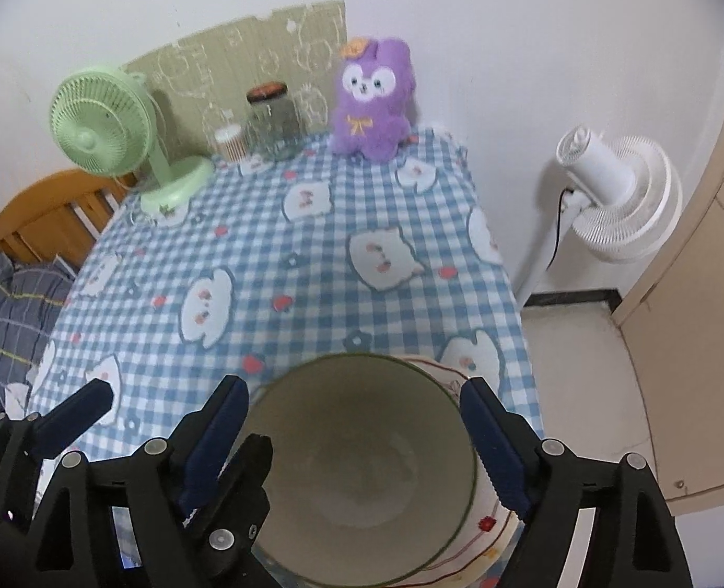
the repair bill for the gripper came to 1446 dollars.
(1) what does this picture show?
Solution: it shows a robot gripper's view of a bowl on a checked tablecloth, with two fans and a plush toy nearby.
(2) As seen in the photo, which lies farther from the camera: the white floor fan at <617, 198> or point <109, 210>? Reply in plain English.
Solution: Point <109, 210>, by depth.
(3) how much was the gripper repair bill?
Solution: the repair bill was 1446 dollars.
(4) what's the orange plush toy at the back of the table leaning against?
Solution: the plush toy at the back is actually purple, and it's sitting up against the wall.
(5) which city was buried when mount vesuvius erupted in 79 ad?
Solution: pompeii was buried by that eruption, along with nearby towns like herculaneum.
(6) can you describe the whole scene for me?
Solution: a table with a blue and white checked cloth covered in cartoon animals stands against a pale wall, with a green fan, a glass jar and a fluffy toy toward the back. a big bowl sits on a plate at the near edge, between the dark gripper parts. off to the right there's a white fan on a stand and a light brown door or panel.
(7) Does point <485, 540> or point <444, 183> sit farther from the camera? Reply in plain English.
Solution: Point <444, 183>.
